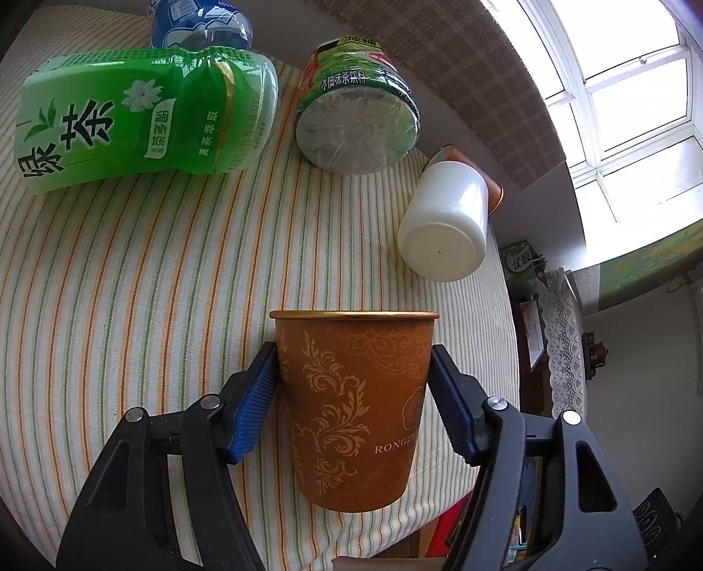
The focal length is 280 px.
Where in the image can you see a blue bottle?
(199,22)

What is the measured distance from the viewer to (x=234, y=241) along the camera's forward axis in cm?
13.6

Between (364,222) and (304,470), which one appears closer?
(304,470)

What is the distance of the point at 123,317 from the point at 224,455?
7.6 cm

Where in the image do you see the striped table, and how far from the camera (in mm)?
[126,286], 92 mm

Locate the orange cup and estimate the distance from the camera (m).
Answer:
[353,411], 0.087 m

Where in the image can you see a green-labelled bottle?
(357, 115)

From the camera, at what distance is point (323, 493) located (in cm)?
8.9

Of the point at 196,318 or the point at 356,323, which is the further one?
the point at 196,318

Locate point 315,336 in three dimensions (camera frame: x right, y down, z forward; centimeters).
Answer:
(-1.2, 1.7, 8.9)

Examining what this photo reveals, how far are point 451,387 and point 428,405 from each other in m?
0.133

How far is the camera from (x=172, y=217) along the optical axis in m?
0.114

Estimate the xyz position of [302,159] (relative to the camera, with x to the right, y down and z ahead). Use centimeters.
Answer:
(-3.6, -9.2, 18.6)

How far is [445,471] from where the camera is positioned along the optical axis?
19.7cm

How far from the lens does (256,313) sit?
0.134 meters

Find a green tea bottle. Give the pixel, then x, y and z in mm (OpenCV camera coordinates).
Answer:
[144, 115], at (-77, -63, 66)

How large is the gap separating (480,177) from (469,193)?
4.9 cm

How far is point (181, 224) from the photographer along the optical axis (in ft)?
0.385

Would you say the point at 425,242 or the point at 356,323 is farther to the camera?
the point at 425,242

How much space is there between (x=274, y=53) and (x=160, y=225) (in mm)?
255

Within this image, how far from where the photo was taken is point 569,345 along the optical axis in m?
0.846

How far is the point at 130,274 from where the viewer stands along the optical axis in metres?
0.095

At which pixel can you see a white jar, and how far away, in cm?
(445, 228), 18.4 cm
